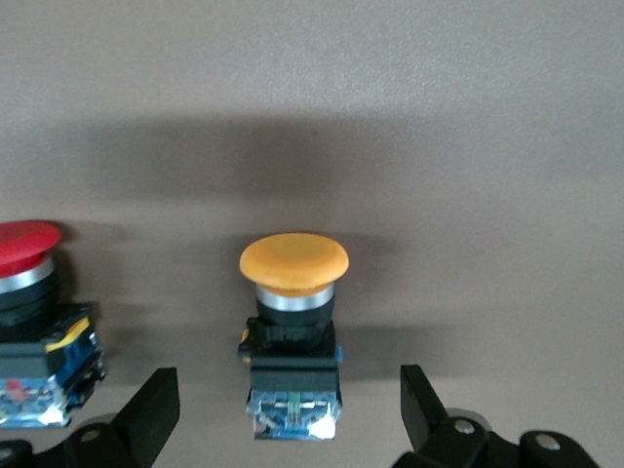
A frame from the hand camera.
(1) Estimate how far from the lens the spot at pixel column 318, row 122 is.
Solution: 14.0 centimeters.
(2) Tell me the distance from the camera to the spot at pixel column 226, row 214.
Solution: 15.1 centimeters.
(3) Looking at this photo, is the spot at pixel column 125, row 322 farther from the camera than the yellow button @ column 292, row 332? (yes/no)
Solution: Yes.
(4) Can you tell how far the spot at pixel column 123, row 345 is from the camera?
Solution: 16.8 centimeters.
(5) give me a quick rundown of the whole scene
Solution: Two mushroom-head pushbuttons lie on a plain grey surface, a yellow one near the middle and a red one cut off at the left edge. Both have black bodies with clear bluish blocks at the bottom. The black gripper jaws reach in from the lower left and lower right.
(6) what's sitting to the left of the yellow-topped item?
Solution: A similar item with a red mushroom-shaped top is to its left.
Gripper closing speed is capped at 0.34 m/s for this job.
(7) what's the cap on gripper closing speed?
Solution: 0.34 m/s
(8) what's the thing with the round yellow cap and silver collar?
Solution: a pushbutton switch
